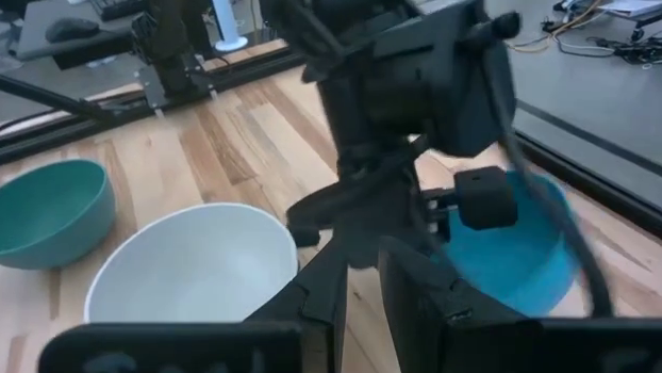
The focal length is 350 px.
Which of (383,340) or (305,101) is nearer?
(383,340)

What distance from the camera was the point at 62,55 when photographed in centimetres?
81.3

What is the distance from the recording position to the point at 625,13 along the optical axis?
2.568 m

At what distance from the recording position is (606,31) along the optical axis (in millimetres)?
2688

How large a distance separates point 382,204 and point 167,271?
7.76 inches

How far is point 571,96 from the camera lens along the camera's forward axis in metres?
2.134

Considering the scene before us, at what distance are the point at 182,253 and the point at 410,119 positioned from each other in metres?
0.228

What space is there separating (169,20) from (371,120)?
1.579 ft

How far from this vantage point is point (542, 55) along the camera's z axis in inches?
100.55

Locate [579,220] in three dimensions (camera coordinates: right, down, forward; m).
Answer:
(0.279, 0.038, 0.386)

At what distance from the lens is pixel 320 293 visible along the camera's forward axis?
68 millimetres

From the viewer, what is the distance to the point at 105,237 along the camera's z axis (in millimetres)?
436

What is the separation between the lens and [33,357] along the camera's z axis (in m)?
0.330

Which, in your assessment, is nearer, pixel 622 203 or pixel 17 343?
pixel 17 343

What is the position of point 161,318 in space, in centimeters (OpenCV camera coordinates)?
(-14.1, 10.9, 28.4)

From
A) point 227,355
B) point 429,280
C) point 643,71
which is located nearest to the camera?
point 227,355

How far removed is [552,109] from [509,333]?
2.450 meters

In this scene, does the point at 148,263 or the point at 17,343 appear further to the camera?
the point at 17,343

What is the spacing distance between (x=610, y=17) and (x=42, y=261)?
386.2cm

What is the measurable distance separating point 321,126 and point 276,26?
1.165 feet

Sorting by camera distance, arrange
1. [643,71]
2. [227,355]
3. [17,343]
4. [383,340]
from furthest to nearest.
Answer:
[643,71]
[17,343]
[383,340]
[227,355]

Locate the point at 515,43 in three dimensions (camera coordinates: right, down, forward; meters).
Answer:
(1.460, -1.132, 2.726)

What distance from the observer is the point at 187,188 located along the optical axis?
49.1 cm
